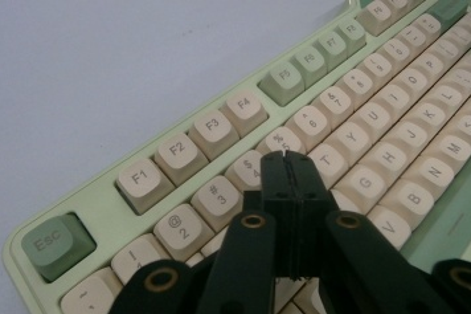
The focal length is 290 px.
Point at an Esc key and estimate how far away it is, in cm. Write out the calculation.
Pixel: (56, 243)
Edges: (43, 224), (74, 266)
Apparent size = √((74 − 43)² + (266 − 224)²) = 52 px
True size ≈ 1.9 cm
Distance from the camera = focal length × true size / apparent size = 290 × 1.9 / 52 = 10.6 cm
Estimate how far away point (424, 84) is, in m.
0.158
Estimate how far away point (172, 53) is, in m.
0.210
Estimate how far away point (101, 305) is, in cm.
9.6
